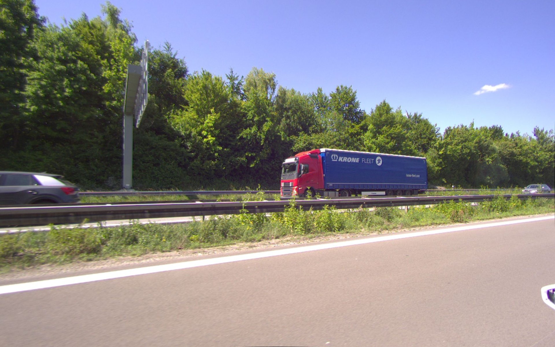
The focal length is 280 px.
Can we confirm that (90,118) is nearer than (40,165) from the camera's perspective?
No

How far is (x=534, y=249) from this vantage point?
6.09 metres

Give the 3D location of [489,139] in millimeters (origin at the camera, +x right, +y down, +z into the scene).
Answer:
(49605, -8253, 67123)

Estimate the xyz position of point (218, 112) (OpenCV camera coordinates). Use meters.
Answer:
(-6.39, -6.25, 29.50)

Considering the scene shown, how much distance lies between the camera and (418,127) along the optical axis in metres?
55.0

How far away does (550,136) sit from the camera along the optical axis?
71.8 meters

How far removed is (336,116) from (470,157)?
31772 mm

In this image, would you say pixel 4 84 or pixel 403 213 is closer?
pixel 403 213

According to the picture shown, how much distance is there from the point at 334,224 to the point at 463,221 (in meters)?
5.03

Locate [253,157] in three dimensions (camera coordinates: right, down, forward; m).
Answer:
(-3.06, -2.08, 33.17)

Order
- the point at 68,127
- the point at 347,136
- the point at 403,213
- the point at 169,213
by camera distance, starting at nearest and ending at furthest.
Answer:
the point at 169,213
the point at 403,213
the point at 68,127
the point at 347,136

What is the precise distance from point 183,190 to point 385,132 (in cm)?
3109

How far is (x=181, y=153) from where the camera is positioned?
28.5m

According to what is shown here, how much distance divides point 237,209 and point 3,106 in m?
24.4

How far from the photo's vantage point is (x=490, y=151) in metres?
54.0

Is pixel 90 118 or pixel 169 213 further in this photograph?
pixel 90 118

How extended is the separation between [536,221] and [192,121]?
27530mm

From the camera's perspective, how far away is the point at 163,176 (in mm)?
26737

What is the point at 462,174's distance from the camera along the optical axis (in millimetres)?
53900

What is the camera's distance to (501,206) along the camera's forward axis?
13.6m

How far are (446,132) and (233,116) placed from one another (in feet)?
128

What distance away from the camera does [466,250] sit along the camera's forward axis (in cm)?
583

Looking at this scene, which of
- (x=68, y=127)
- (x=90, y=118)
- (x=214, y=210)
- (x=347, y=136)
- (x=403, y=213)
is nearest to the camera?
(x=214, y=210)
